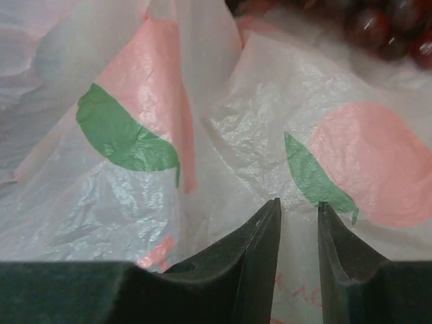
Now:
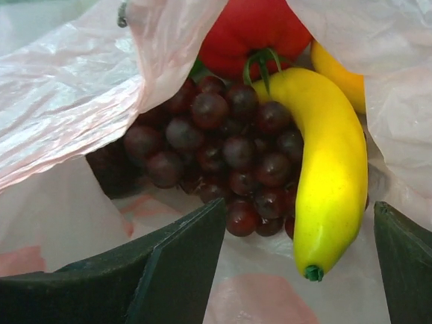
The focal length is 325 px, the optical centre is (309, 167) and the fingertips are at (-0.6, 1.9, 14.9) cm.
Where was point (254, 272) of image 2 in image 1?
[374, 101]
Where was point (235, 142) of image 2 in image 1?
out of view
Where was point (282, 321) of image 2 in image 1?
[394, 155]
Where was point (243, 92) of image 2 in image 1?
out of view
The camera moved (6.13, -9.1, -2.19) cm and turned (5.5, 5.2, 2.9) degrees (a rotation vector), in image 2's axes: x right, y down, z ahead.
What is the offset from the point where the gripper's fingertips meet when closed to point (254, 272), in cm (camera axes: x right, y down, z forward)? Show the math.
Same point in image 1: (374, 101)
Lens distortion: small
Corrected for the turn = (374, 101) rotated by (-5.5, -5.2, -2.9) degrees = (341, 131)
Parallax in y = 131 − 272 = -141 px
Pixels from centre = 131 − 167 = -36 px
Depth = (focal length × move down − pixels from centre × move ahead) / parallax = (325 × (-9.1) − (-36) × (-2.19)) / (-141) = (-2957.5 − 78.84) / (-141) = -3036.34 / (-141) = 21.5 cm
Right of the camera = (x − centre x) × depth / focal length = (254 − 309) × 21.5 / 325 = -3.6 cm
Down from the camera = (y − centre y) × depth / focal length = (272 − 167) × 21.5 / 325 = 6.9 cm
From the fingertips = (right, down, depth) − fingertips = (-3.6, 6.9, 21.5) − (-0.6, 1.9, 14.9) = (-3.0, 5.0, 6.6) cm
Would the fingertips close on that exact spot? no
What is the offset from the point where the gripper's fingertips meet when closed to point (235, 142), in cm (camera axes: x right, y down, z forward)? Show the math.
Same point in image 1: out of view, so can't triangulate
Depth by eye ≈ 18.1 cm
Right of the camera = (x − centre x) × depth / focal length = (235 − 309) × 18.1 / 325 = -4.1 cm
Down from the camera = (y − centre y) × depth / focal length = (142 − 167) × 18.1 / 325 = -1.4 cm
From the fingertips = (right, down, depth) − fingertips = (-4.1, -1.4, 18.1) − (-0.6, 1.9, 14.9) = (-3.5, -3.3, 3.2) cm
Would the fingertips close on that exact spot? no
